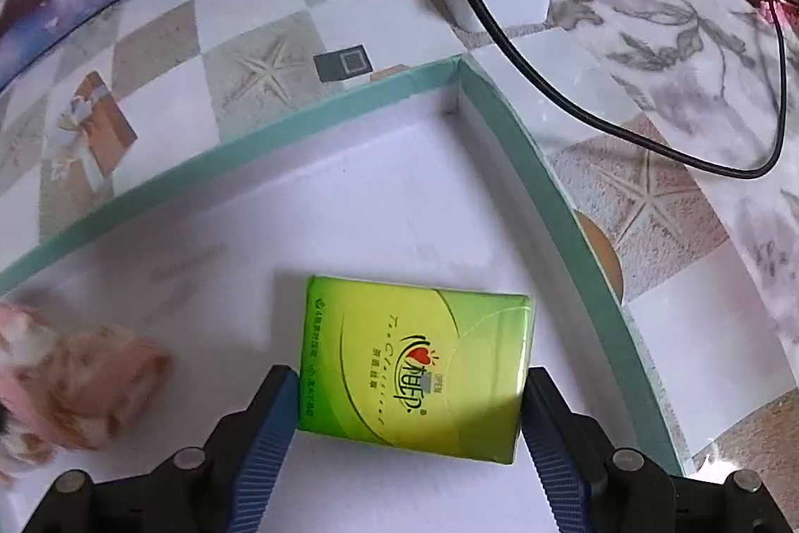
> Before I do anything, I need to know how wide the green tissue pack is. (Unit: cm) A rough figure will do.
6
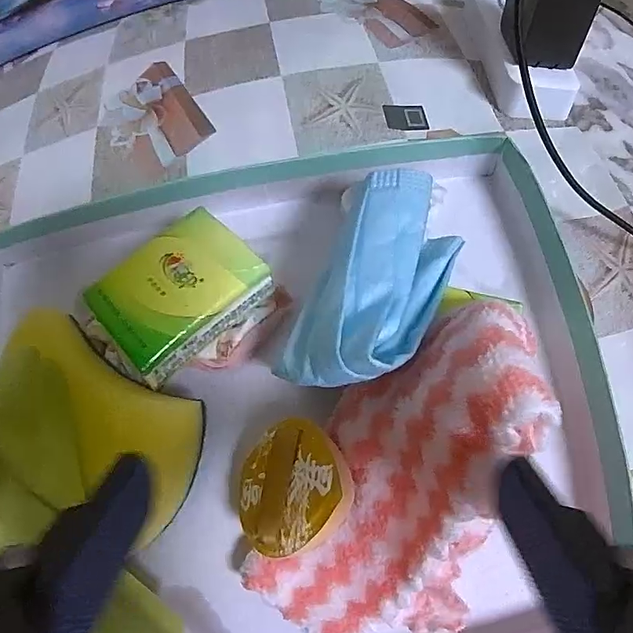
> Before I do anything, I need to know how wide the blue cloth is. (Unit: cm) A rough figure will do.
4
